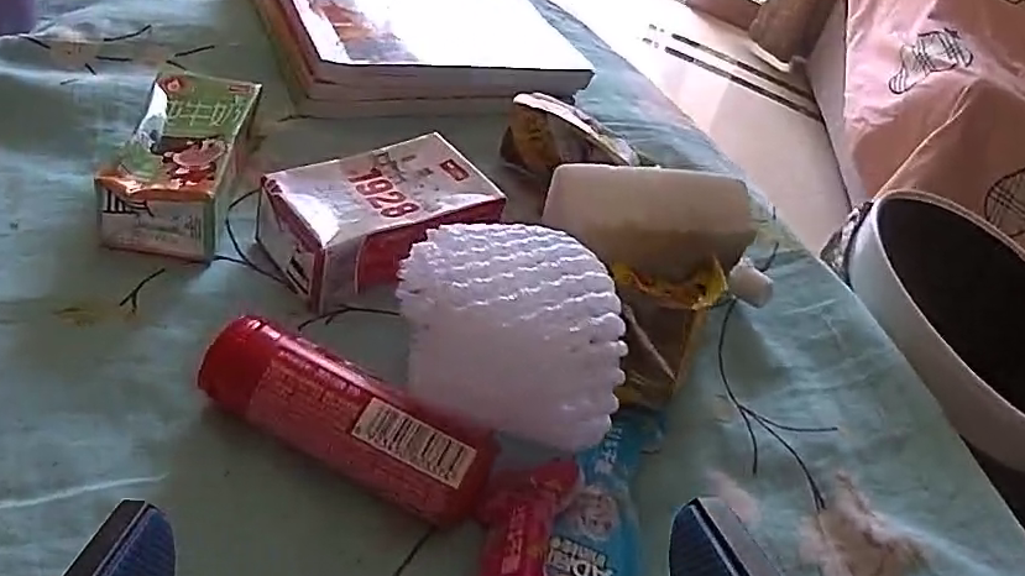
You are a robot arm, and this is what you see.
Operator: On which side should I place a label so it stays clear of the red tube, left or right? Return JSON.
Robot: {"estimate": "right"}
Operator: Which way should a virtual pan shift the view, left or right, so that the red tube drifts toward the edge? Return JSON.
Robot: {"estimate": "right"}
